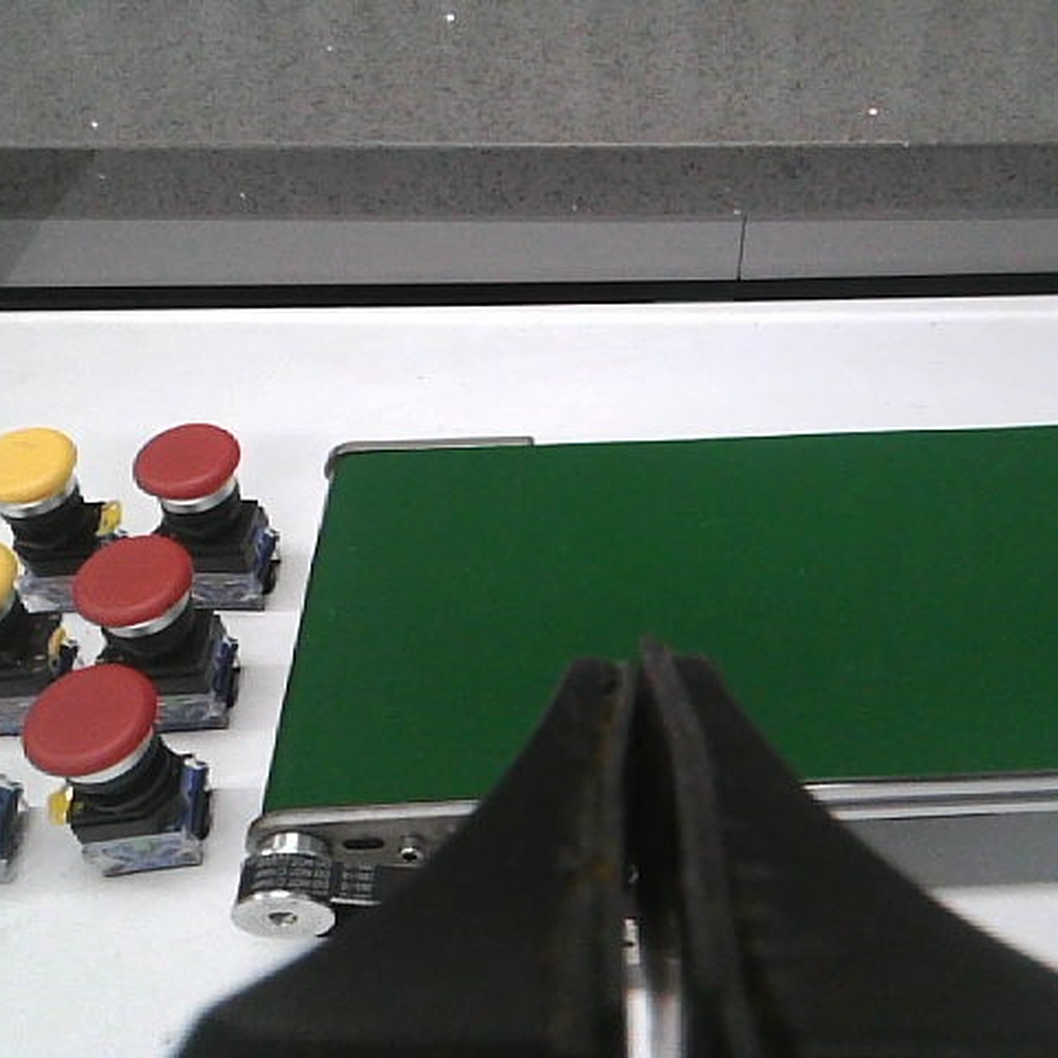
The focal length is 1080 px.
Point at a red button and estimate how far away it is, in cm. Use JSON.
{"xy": [190, 461], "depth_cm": 40.5}
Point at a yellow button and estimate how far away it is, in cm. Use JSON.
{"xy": [27, 463], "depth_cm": 40.4}
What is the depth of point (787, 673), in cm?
34.6
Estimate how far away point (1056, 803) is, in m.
0.33
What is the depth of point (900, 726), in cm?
33.2
